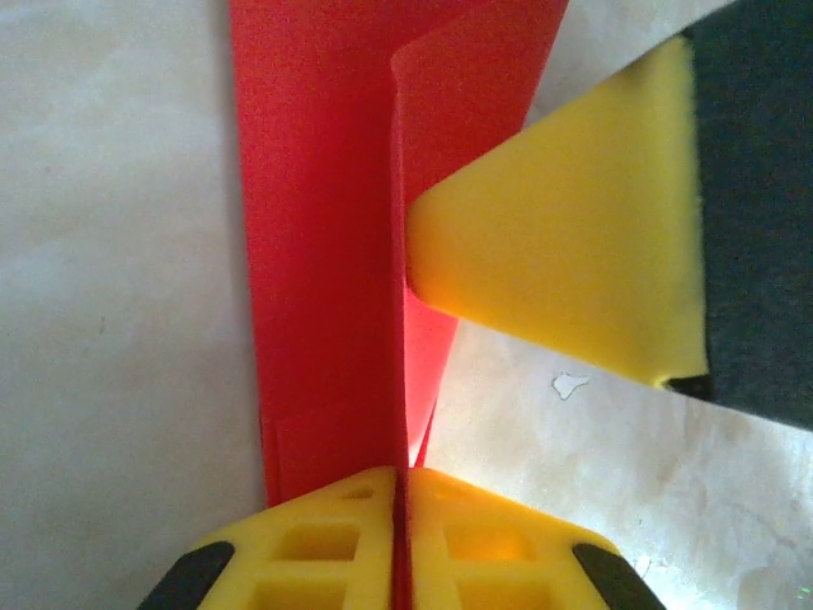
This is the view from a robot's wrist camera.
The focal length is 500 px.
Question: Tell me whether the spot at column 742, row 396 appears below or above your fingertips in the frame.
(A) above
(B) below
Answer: (A)

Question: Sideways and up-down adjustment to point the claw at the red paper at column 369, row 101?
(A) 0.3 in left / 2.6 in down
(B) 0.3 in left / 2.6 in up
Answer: (B)

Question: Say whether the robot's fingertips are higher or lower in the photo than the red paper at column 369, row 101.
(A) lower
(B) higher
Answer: (A)

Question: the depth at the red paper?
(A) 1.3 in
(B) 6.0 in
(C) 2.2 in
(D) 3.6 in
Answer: (D)

